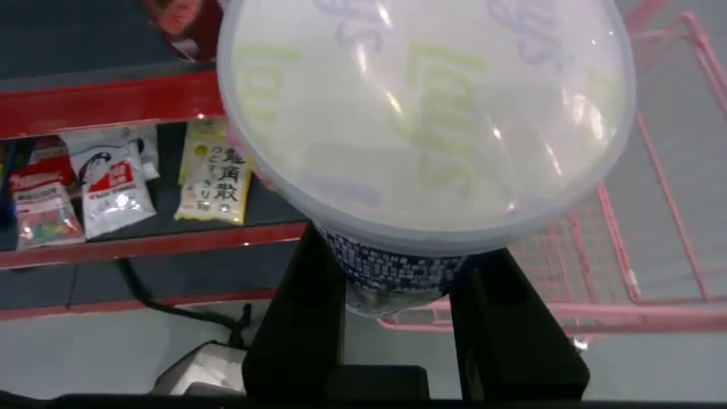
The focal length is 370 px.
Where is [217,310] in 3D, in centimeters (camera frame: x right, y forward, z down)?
(-43.8, 113.3, 32.0)

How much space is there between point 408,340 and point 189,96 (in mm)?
998

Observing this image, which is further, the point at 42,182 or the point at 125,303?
the point at 125,303

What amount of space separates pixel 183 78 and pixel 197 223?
1.551 feet

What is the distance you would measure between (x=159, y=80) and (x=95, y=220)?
562mm

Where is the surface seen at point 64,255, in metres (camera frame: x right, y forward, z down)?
(-0.593, 0.739, 0.097)

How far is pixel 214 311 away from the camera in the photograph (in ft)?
3.716

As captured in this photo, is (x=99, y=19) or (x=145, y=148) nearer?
(x=99, y=19)

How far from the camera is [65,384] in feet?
3.621

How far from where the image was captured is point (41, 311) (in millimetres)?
1132

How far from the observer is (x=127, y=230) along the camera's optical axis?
71.9cm

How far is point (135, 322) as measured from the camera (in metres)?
1.135

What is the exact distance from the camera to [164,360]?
110.6 cm

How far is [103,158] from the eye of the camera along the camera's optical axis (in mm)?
714

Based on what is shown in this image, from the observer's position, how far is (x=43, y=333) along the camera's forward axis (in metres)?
1.143

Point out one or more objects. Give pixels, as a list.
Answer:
- white lid (420, 102)

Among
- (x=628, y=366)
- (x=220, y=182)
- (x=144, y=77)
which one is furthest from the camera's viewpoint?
(x=628, y=366)

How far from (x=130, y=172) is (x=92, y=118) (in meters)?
0.440
